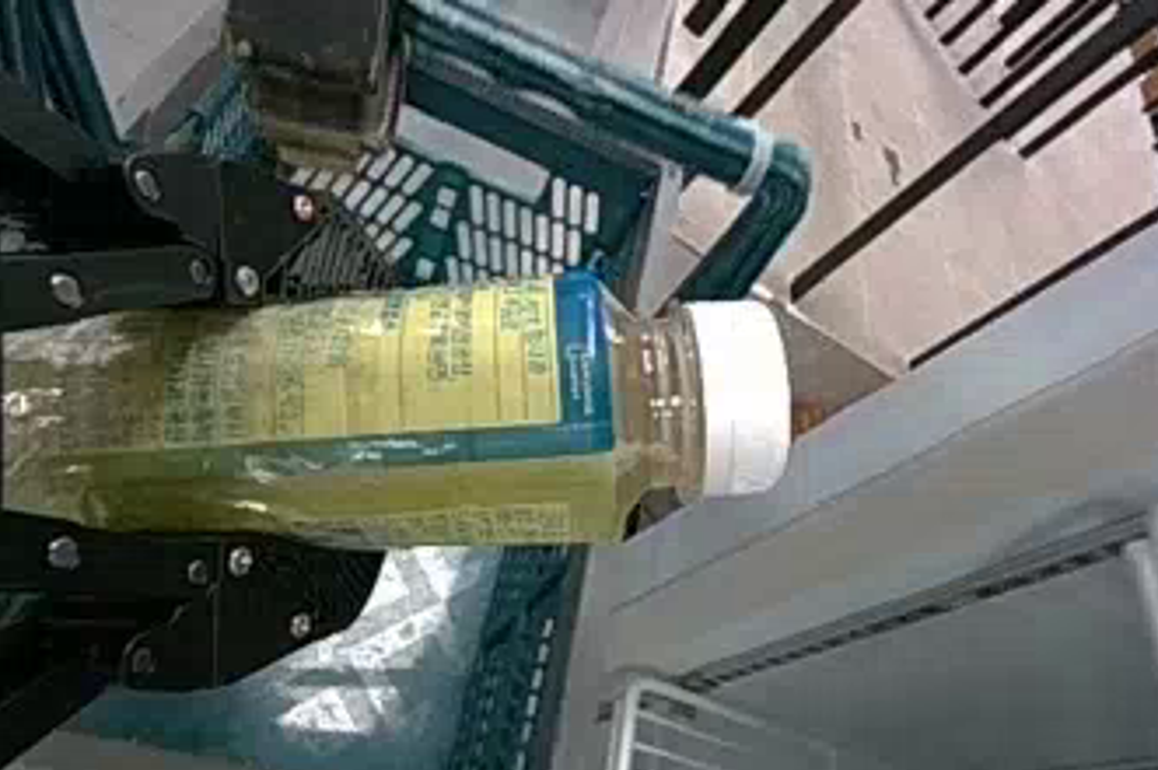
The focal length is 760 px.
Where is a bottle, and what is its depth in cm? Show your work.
Location: (442, 414)
Opposite edges: (392, 291), (400, 543)
Size in the image = sqrt((400 - 392)^2 + (543 - 291)^2) = 252 px
Actual size ≈ 4.8 cm
Depth = focal length * actual size / size in the image = 760 * 4.8 / 252 = 14.5 cm
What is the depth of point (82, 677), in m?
0.109
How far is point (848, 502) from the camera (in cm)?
28.6
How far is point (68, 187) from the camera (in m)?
0.111
